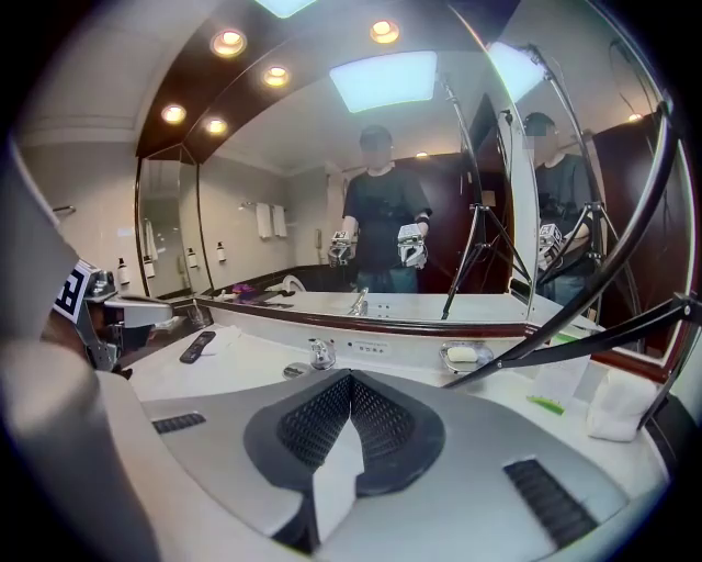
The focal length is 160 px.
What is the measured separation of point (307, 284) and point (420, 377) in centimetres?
191.2

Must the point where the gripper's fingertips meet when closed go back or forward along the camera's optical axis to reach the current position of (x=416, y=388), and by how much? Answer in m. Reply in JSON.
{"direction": "back", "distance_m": 0.031}

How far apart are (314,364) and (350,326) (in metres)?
0.13

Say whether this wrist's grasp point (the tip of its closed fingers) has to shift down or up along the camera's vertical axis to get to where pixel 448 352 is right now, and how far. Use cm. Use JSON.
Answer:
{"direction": "down", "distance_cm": 9.0}

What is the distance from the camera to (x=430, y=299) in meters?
0.78

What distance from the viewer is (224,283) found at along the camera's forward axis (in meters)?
1.25

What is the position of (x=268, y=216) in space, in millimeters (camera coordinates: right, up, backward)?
(-897, 695, -1581)

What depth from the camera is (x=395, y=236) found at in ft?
3.10

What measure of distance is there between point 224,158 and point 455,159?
2273mm

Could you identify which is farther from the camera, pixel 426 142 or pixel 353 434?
pixel 426 142

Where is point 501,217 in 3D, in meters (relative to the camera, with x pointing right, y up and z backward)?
(1.605, 0.693, -1.356)

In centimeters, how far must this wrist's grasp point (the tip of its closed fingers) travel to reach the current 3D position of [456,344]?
31.7

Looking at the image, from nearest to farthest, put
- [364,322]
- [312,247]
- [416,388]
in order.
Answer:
1. [416,388]
2. [364,322]
3. [312,247]

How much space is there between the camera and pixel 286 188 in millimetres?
1867

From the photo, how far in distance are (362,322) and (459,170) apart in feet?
6.17

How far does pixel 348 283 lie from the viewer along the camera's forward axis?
91.97 inches

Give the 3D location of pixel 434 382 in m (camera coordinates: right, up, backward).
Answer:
(0.183, -0.224, -0.315)

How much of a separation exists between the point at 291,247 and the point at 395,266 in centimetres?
149.2

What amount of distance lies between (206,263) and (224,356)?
1076 mm

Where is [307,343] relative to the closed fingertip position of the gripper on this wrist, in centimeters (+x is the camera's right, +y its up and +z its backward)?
(-12.9, -13.2, -37.0)

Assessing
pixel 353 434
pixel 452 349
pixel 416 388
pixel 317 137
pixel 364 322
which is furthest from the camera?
pixel 317 137

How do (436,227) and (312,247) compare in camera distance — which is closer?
(436,227)

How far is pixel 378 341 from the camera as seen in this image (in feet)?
1.27

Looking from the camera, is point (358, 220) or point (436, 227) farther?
point (436, 227)

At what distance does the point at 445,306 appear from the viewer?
17.63 inches

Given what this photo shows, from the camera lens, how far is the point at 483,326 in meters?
0.29

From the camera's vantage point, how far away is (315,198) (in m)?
1.86
